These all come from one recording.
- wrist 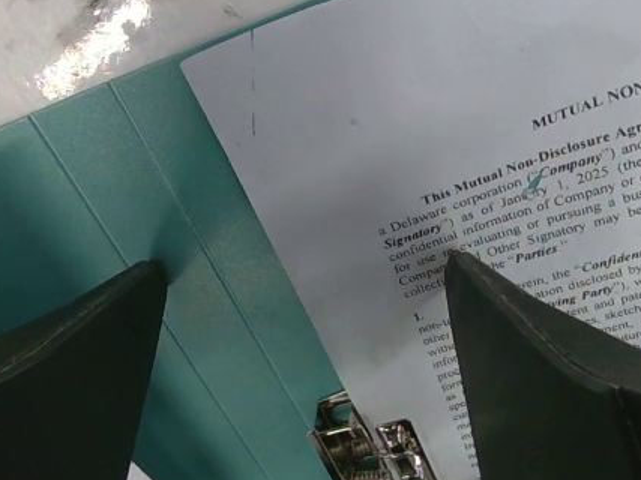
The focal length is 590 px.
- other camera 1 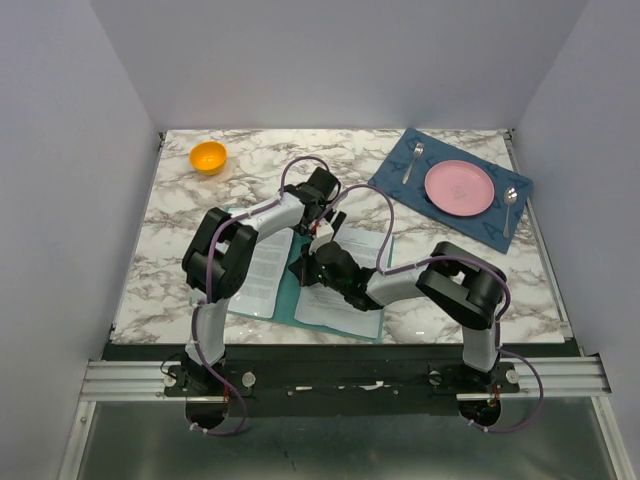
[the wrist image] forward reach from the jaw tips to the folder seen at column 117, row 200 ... 1 cm
